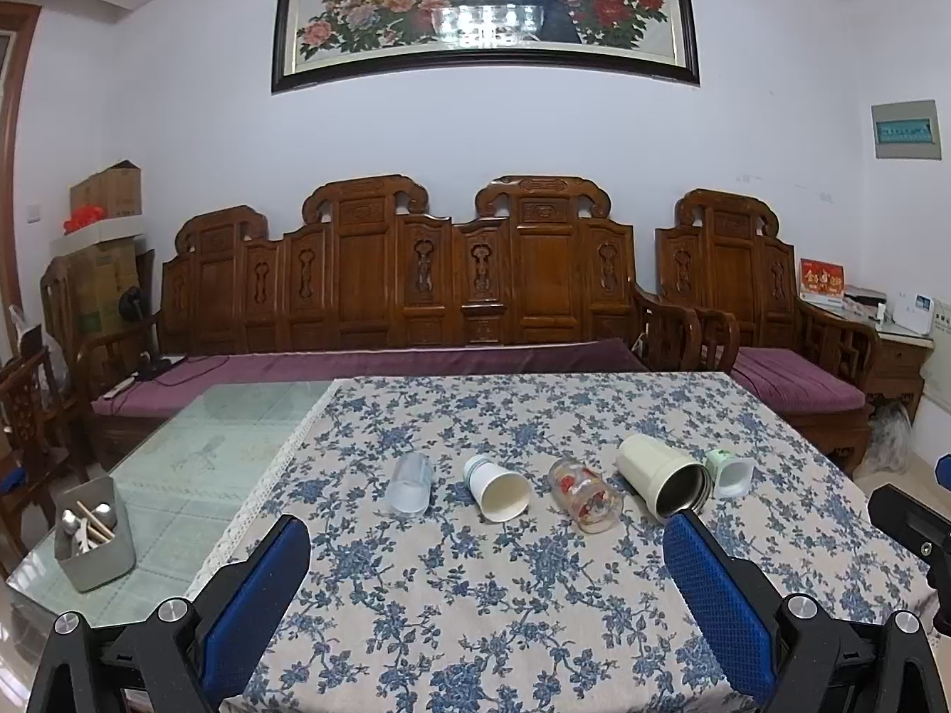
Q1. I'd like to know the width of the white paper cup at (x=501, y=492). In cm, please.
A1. 6.2 centimetres.

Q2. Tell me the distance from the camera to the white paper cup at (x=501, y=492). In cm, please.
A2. 54.5 centimetres.

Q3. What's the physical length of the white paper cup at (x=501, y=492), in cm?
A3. 9.3 centimetres.

